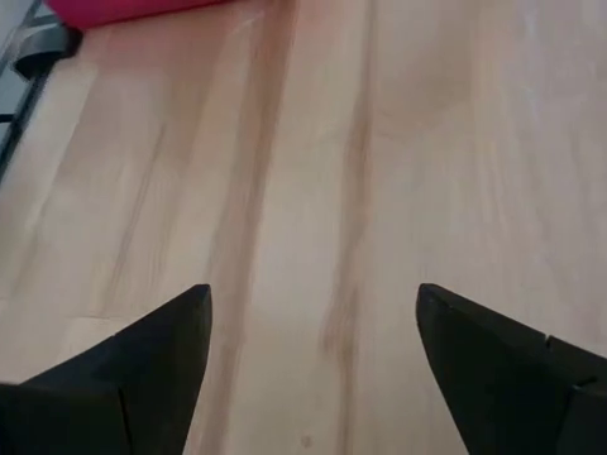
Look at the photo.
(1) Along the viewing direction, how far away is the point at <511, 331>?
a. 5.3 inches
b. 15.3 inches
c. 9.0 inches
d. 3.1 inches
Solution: d.
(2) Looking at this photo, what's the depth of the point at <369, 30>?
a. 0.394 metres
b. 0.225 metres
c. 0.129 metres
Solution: b.
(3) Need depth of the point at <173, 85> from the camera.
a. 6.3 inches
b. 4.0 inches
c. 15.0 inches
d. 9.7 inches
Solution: d.
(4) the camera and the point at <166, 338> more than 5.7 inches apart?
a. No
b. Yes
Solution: a.
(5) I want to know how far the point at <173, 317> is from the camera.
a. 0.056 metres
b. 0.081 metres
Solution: b.
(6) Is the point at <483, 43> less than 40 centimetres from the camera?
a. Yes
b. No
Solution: a.
